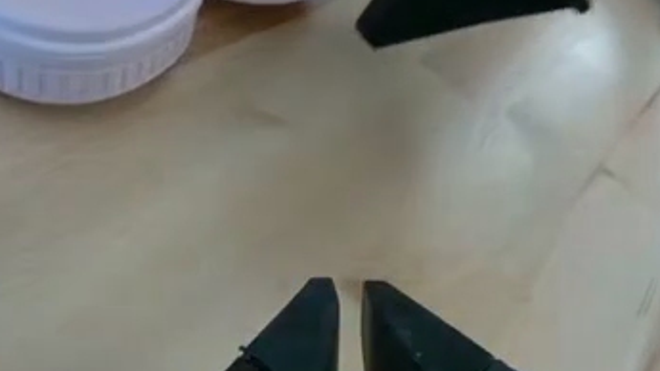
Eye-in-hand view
Which is nearer to us in this shot, pixel (601, 171) or pixel (634, 368)? Answer in a sentence.
Answer:
Checking pixel (601, 171) against pixel (634, 368), the one with less depth is pixel (634, 368).
Which is nearer to us in this shot, pixel (567, 285) or pixel (117, 343)? Answer in a sentence.
Answer:
Checking pixel (567, 285) against pixel (117, 343), the one with less depth is pixel (117, 343).
Which is nearer to us in this shot, pixel (46, 44) or pixel (299, 213)? Answer in a sentence.
Answer:
Checking pixel (46, 44) against pixel (299, 213), the one with less depth is pixel (46, 44).
